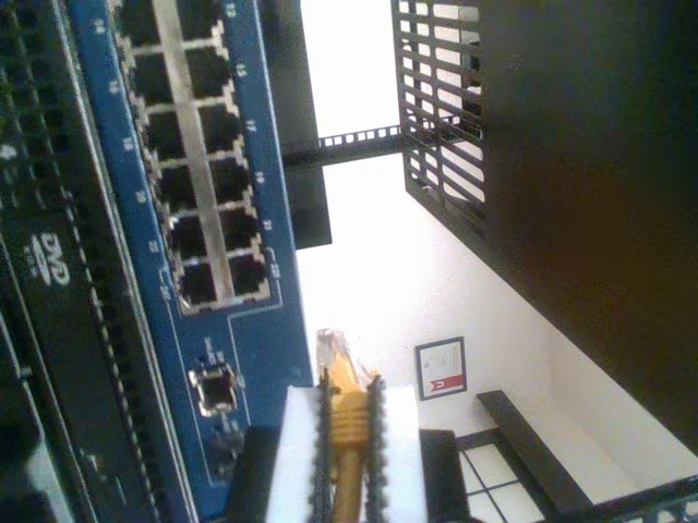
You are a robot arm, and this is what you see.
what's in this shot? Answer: A gripper is holding a yellow cable with a clear plastic connector next to a blue panel of network ports.
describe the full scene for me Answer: The view looks sideways along rack equipment, with a blue ported panel and a black unit with a DVD logo on the left. A gripper at the bottom holds a yellow cable with a clear connector. Behind it are white walls, a framed certificate-like document, and dark structures overhead and to the right.
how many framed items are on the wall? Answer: Just one.
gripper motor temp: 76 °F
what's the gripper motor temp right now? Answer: 76 °F
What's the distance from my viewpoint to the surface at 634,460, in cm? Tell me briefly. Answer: Estimated at 277.7 centimeters.
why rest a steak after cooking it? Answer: Resting lets the juices settle so less runs out when you cut it.
